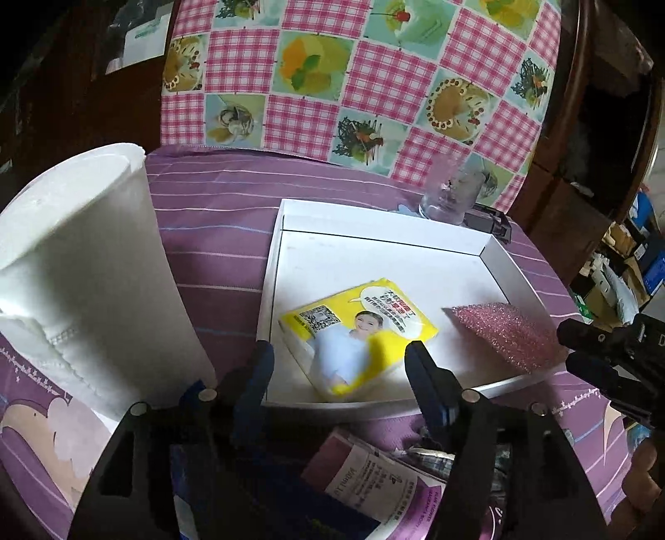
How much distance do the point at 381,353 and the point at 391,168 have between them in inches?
15.35

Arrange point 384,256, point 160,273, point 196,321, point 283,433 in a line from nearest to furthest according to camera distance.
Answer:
point 160,273, point 283,433, point 196,321, point 384,256

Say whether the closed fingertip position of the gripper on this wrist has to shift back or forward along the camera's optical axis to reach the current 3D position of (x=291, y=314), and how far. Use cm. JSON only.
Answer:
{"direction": "forward", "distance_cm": 3.4}

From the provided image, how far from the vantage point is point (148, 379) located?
69 mm

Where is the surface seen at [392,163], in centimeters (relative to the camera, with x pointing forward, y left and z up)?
(43.2, -9.9, 21.3)

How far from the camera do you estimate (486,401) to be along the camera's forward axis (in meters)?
0.07

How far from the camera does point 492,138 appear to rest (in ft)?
1.14

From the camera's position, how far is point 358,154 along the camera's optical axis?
42.3cm

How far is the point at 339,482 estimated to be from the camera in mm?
72

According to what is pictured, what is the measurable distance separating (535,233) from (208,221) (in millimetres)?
699

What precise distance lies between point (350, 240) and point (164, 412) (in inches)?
9.36

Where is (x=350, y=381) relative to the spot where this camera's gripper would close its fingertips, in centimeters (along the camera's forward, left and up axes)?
(0.4, -0.7, -2.3)

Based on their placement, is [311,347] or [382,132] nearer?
[311,347]

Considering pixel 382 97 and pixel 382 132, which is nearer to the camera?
pixel 382 97

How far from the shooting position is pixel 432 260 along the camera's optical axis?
278 mm

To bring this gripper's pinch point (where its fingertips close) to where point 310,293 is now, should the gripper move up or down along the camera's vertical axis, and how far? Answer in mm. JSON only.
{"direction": "up", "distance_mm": 23}

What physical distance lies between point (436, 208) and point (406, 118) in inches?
6.70

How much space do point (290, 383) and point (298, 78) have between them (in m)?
0.42

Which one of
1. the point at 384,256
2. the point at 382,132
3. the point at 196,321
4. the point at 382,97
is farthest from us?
the point at 382,132

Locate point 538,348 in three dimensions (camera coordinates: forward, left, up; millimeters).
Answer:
(152, -160, -56)

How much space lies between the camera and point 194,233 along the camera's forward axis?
0.789ft

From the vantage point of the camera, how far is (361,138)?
0.40m

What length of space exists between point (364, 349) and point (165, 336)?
0.359 ft

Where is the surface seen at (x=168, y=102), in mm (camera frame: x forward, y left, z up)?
(315, 322, 334)

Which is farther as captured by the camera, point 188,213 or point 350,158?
point 350,158

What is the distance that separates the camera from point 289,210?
247 mm

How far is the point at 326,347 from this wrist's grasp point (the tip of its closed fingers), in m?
0.02
